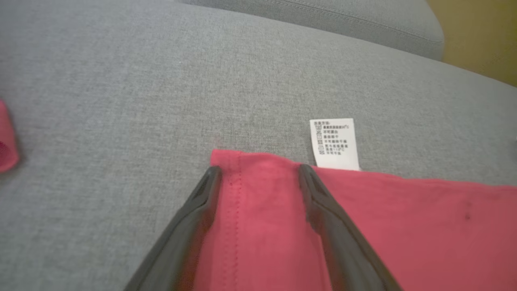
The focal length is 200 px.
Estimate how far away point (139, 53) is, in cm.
13.2
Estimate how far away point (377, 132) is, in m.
0.138
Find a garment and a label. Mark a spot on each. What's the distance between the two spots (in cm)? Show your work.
Garment: at (435, 224), depth ≈ 10.6 cm
Label: at (333, 131), depth ≈ 11.6 cm
Gap in the image plane ≈ 7.6 cm
Depth gap = 11.6 - 10.6 = 1.0 cm
Distance = sqrt(gap in the image plane^2 + depth gap^2) = sqrt(7.6^2 + 1.0^2) = 7.7 cm
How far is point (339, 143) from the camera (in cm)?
11.5
